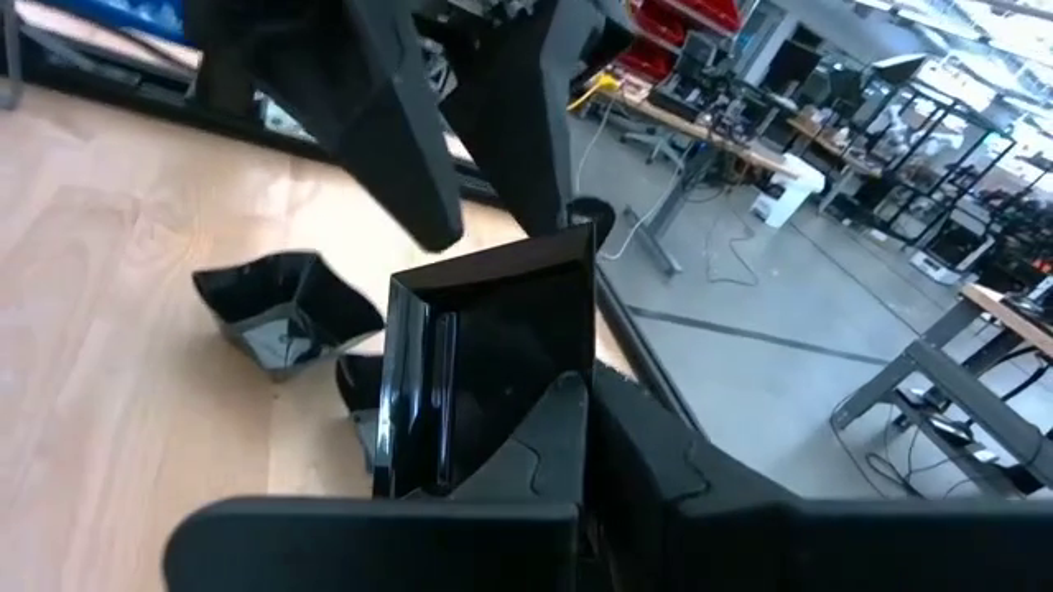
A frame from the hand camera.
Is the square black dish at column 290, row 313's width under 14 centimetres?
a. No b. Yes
b.
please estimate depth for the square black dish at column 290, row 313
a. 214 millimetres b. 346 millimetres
b.
